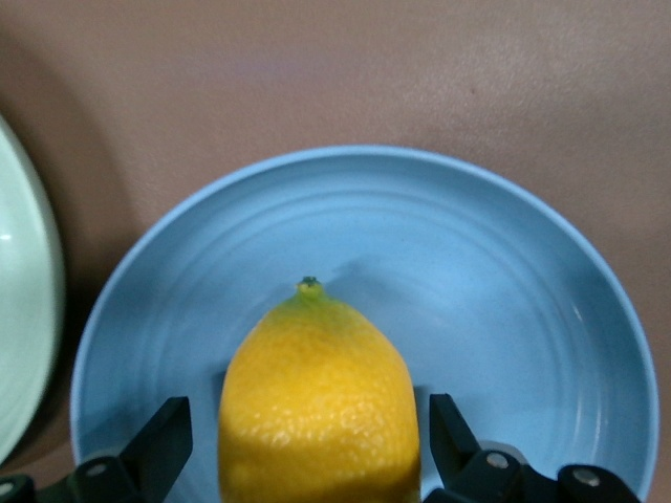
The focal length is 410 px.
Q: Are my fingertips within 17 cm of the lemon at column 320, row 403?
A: Yes.
